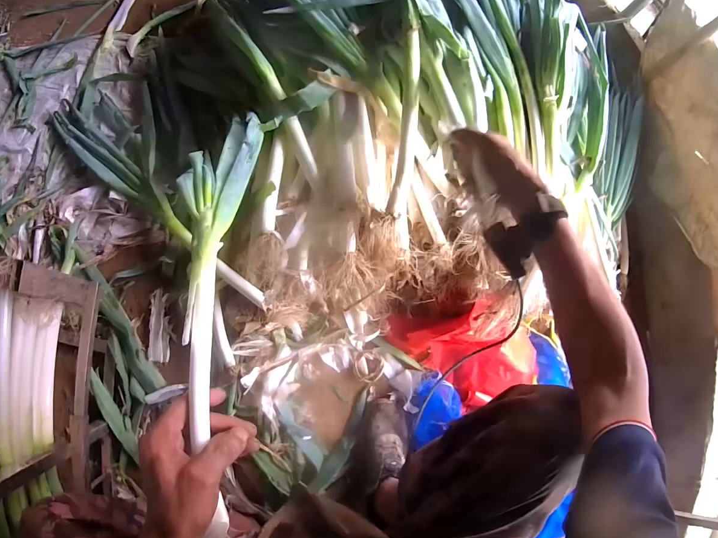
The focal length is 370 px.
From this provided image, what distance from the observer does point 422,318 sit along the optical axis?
75.0cm

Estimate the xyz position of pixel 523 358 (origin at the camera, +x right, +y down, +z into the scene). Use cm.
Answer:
(33.6, 17.6, 68.5)

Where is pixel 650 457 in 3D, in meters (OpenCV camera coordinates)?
(0.228, 0.138, 0.189)

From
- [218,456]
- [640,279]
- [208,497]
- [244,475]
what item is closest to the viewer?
[208,497]

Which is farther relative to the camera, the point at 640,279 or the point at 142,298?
the point at 640,279

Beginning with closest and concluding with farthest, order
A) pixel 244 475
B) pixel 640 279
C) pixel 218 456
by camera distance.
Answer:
pixel 218 456
pixel 244 475
pixel 640 279

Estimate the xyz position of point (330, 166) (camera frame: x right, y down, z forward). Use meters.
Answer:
(-0.046, -0.173, 0.609)

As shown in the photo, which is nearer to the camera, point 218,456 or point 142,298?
point 218,456

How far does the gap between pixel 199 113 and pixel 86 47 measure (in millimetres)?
544

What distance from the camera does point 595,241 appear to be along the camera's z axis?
637 mm

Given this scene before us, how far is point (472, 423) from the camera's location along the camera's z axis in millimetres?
358

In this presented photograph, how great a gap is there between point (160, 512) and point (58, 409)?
630mm

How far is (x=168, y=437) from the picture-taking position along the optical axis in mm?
236

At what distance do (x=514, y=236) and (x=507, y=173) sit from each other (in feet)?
0.241

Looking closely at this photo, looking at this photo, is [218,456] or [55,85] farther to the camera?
[55,85]

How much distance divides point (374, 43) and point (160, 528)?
29.13 inches

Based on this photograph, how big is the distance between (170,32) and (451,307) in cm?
99.6

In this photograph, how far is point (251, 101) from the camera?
649 millimetres

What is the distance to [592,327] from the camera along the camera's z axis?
0.297 metres

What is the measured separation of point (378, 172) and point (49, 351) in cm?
61.9

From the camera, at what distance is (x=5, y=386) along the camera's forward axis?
296mm

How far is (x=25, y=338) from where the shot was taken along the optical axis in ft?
1.148

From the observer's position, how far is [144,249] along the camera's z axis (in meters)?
0.662
